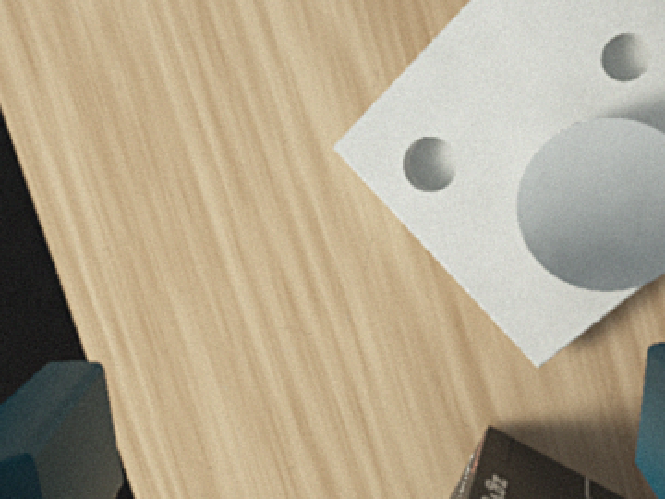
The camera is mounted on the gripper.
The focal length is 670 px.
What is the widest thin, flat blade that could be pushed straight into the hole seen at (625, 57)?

approx. 0.4 in

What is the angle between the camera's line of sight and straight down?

approx. 23°

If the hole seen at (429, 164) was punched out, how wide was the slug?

approx. 0.5 in

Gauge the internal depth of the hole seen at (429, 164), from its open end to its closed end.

approx. 0.3 in

